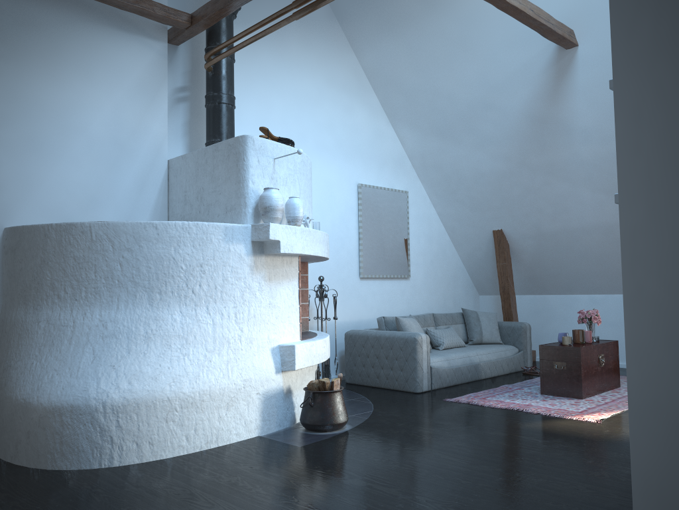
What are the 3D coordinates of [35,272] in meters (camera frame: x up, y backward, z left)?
(-0.13, -4.24, 2.19)

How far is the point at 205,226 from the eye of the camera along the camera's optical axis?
4.33 m

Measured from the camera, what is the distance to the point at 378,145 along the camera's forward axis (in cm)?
776

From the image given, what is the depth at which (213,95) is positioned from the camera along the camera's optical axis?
5.52 meters

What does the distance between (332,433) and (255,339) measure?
0.92 meters

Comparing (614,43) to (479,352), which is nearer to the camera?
(614,43)

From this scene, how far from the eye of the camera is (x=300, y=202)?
4764 mm

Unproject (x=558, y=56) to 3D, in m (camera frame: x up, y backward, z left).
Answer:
(2.06, -6.13, -2.28)

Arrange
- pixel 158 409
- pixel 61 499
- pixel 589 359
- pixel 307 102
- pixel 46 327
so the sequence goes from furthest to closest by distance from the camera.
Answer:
pixel 307 102 → pixel 589 359 → pixel 46 327 → pixel 158 409 → pixel 61 499

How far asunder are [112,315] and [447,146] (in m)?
5.03

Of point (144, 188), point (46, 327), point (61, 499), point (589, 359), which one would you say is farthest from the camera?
point (589, 359)

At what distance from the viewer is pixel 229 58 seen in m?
5.59

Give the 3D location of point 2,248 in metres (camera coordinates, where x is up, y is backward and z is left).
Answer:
(0.05, -4.44, 2.54)

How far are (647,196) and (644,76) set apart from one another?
0.19 m

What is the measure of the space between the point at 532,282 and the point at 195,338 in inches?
224

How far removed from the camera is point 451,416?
4928 mm

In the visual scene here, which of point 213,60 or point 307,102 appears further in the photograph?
point 307,102

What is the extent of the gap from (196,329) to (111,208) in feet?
5.14

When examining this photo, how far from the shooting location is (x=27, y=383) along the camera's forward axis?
3836 millimetres

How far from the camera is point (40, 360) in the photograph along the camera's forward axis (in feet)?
12.9

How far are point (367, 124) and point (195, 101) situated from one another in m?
2.52

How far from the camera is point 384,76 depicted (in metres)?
7.51

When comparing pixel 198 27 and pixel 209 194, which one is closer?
pixel 209 194
